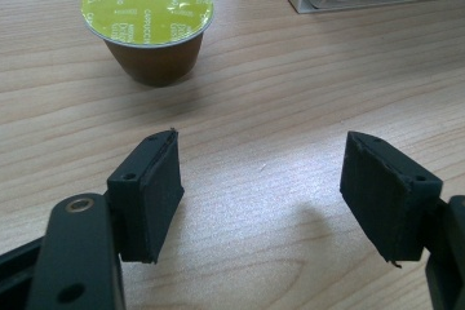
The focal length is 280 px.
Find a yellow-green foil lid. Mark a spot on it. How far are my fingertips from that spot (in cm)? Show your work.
Where the fingertips would meet: at (256, 143), depth ≈ 10.8 cm
Yellow-green foil lid: at (136, 22), depth ≈ 10.9 cm
Ahead = object depth - fingertip depth = 10.9 - 10.8 = 0.1 cm
Right of the fingertips ≈ -4.7 cm
Down from the fingertips ≈ -4.7 cm
Distance = √(ahead² + right² + down²) = √(0.1² + (-4.7)² + (-4.7)²) = 6.6 cm
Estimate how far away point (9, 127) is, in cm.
12.0
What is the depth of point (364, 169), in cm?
8.8
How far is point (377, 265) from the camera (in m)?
0.11
